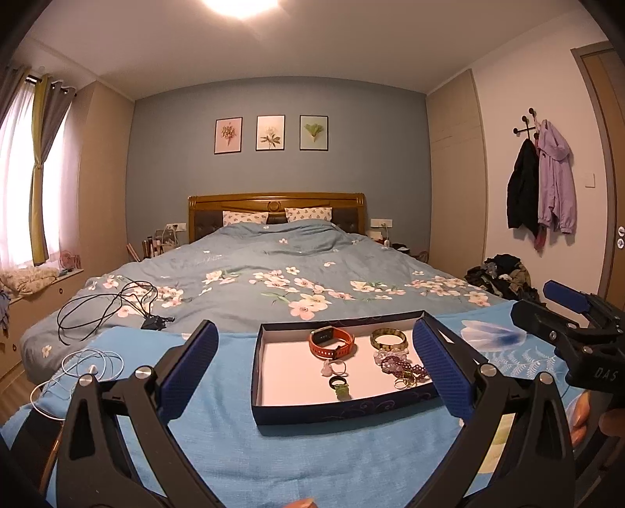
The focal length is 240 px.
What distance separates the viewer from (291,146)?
2290 mm

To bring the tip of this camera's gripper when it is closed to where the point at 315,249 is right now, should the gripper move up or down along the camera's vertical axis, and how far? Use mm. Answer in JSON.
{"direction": "up", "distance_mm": 59}

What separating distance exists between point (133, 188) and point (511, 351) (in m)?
3.214

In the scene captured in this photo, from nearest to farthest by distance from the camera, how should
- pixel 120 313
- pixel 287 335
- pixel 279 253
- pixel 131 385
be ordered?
pixel 131 385, pixel 287 335, pixel 120 313, pixel 279 253

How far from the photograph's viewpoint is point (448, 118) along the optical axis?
78.28 inches

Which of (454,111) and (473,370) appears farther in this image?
(454,111)

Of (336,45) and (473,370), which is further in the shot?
(336,45)

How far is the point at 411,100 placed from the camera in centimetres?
231.3

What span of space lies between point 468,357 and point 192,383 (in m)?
0.107

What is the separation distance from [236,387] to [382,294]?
0.674 meters

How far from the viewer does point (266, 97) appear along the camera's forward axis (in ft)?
7.099

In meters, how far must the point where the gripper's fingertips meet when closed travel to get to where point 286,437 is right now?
0.161

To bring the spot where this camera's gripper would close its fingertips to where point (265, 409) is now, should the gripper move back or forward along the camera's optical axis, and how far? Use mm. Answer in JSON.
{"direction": "forward", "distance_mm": 64}

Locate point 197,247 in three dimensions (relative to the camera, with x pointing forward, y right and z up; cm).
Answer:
(154.2, -81.8, 3.4)

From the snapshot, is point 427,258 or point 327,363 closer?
point 327,363

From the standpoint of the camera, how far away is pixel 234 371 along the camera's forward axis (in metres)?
0.287

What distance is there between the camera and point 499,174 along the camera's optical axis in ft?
4.819

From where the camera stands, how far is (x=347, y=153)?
2361mm

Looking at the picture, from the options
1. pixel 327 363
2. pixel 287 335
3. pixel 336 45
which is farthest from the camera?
pixel 336 45

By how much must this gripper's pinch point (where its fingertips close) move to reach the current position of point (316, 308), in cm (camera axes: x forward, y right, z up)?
(50.5, 0.4, -11.6)

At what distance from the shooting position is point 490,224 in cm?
163.9

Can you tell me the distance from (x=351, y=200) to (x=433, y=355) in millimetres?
2391

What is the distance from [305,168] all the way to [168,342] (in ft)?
7.412

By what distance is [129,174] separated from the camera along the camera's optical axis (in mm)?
2109

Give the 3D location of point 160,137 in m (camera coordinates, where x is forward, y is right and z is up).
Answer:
(2.091, -1.760, 1.309)

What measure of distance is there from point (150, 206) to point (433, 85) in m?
3.527

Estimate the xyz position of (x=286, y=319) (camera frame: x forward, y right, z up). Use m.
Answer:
(0.569, -0.070, -0.164)
